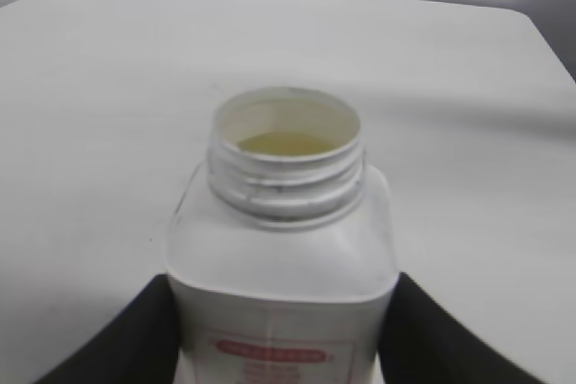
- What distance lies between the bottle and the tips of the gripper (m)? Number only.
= 0.023
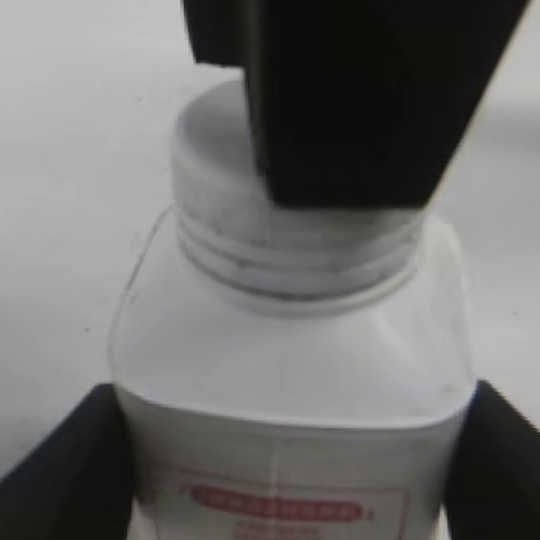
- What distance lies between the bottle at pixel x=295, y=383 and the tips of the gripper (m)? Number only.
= 0.023
